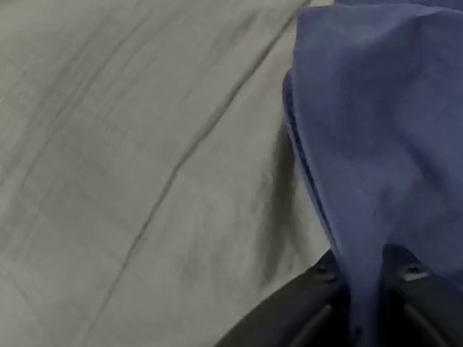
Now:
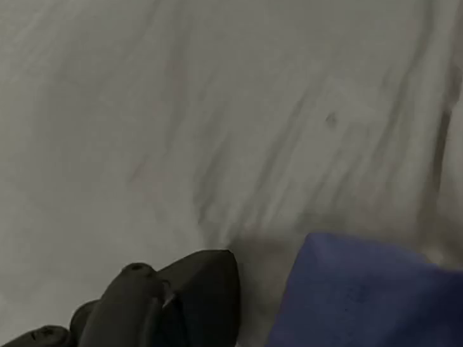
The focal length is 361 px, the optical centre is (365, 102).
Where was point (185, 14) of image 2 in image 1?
out of view
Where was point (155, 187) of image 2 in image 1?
out of view
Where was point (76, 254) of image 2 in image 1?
out of view
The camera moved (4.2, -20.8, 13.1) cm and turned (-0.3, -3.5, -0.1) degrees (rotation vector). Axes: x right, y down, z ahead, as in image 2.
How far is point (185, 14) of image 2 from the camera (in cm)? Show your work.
In image 1: out of view, so can't triangulate
Estimated depth ≈ 13.3 cm
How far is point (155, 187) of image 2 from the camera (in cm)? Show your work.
In image 1: out of view, so can't triangulate
Estimated depth ≈ 10.2 cm
